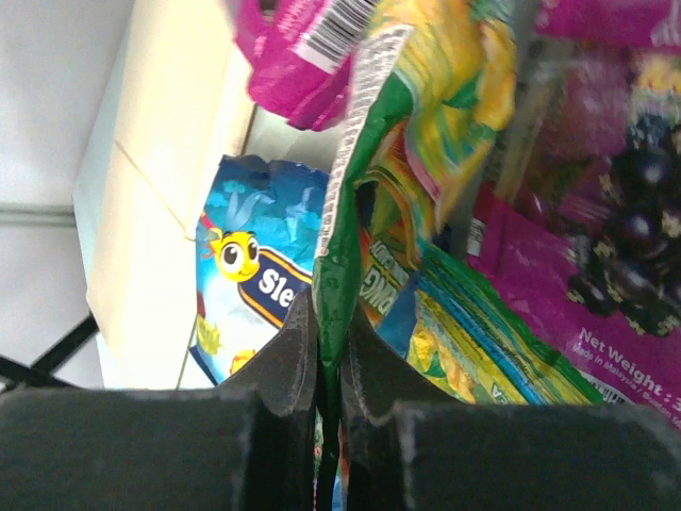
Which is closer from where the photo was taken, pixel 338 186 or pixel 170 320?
pixel 338 186

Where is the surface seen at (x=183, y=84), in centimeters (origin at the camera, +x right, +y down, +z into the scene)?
(-13.7, -14.9, 39.6)

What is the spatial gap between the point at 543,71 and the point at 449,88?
0.04 meters

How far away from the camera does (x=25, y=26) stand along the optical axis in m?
0.55

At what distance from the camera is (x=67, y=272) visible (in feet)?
2.55

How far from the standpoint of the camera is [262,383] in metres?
0.08

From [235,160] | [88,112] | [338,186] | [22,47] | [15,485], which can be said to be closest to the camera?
[15,485]

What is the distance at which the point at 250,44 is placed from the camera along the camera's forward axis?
0.777ft

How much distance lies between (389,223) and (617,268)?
6.2cm

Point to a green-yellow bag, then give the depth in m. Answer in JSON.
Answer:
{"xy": [411, 128], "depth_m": 0.112}

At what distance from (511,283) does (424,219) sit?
0.04 meters

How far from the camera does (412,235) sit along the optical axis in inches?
5.46

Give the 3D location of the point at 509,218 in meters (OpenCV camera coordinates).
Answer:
(0.054, -0.012, 0.148)

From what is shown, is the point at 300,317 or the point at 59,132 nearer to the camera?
the point at 300,317

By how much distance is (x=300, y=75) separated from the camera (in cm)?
22.7

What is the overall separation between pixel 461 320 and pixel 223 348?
0.19m

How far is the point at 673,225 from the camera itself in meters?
0.11

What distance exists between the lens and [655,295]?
0.381ft
